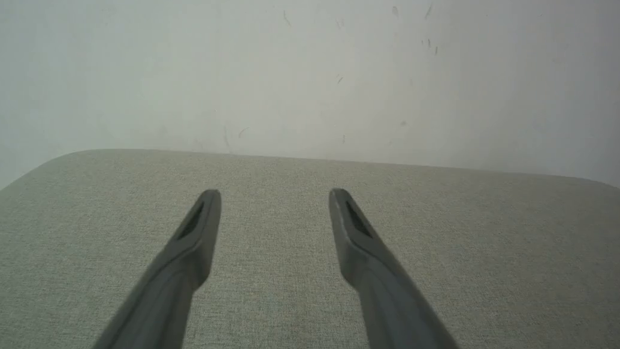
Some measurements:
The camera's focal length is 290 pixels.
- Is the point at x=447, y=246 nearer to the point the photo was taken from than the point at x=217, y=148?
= Yep
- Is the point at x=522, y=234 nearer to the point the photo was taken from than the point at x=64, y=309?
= Nope
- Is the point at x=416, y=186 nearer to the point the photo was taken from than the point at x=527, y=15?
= Yep
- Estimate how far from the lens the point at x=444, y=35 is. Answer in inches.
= 22.3
